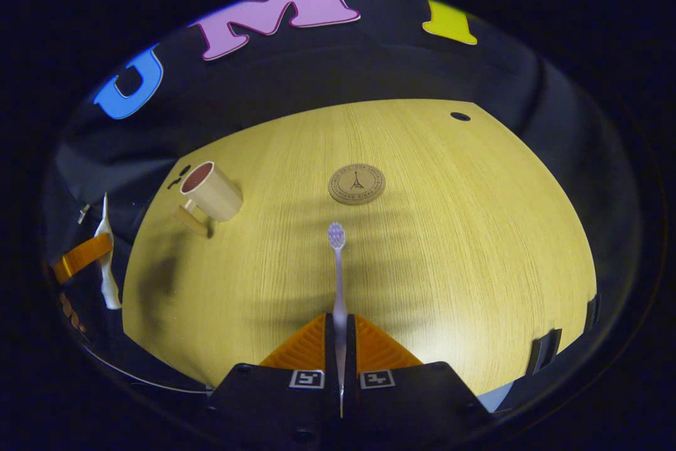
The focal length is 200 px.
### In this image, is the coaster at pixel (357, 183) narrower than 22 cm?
Yes

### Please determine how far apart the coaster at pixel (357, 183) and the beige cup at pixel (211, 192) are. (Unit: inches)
Around 9.3 in, point to point.

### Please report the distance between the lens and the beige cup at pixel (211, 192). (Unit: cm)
Close to 27.7 cm.

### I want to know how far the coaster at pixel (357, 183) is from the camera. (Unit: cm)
It's 30.9 cm away.

